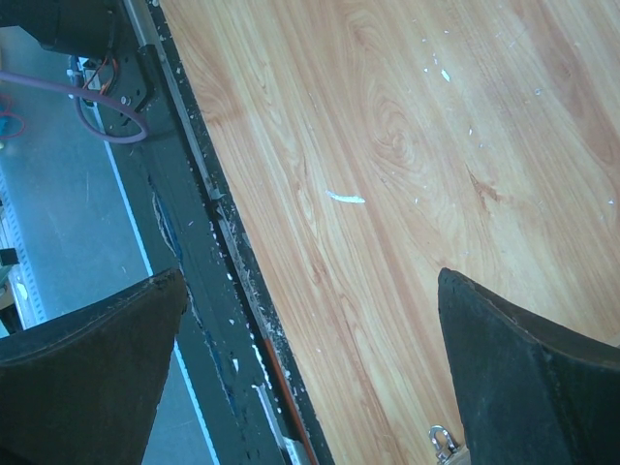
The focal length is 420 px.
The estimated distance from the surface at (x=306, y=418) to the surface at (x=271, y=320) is 90 mm.
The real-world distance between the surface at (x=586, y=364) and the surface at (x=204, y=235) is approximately 378 mm.
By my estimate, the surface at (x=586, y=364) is 63 mm from the camera.
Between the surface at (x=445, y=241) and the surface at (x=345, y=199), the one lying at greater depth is the surface at (x=345, y=199).
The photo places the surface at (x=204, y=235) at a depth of 411 mm.
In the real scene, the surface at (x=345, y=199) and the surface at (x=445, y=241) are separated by 80 mm, point to point.
